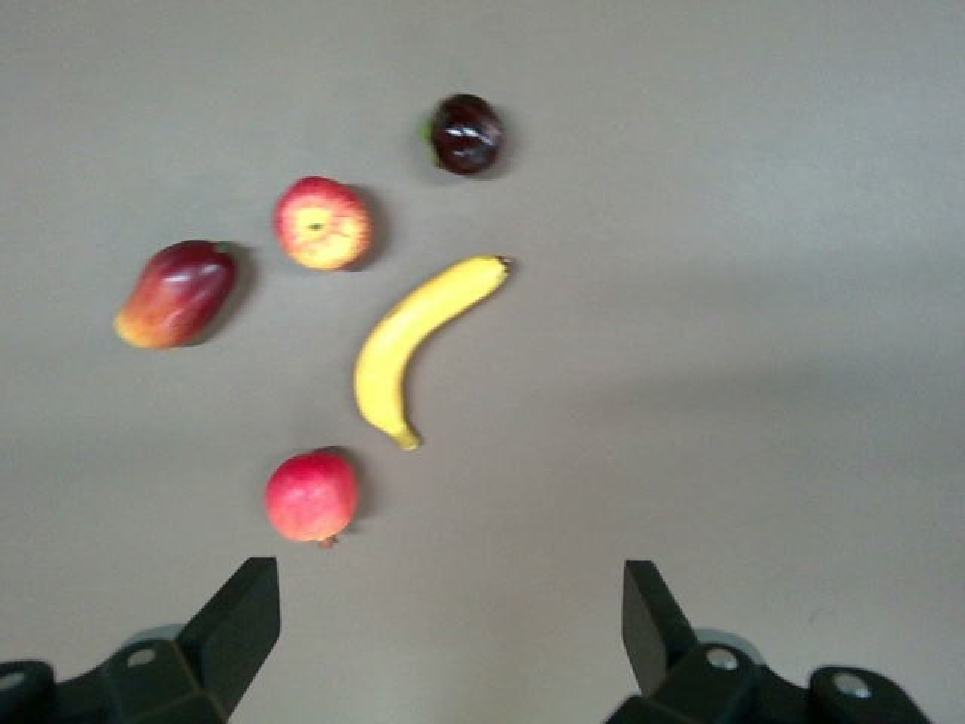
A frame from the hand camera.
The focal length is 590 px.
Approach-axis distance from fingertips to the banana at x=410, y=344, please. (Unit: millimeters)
338 millimeters

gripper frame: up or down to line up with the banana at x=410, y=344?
up

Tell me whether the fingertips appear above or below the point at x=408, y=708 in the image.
above

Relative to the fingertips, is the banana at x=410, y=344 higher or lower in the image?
higher

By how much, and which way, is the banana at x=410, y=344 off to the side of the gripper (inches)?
left 2.2 inches

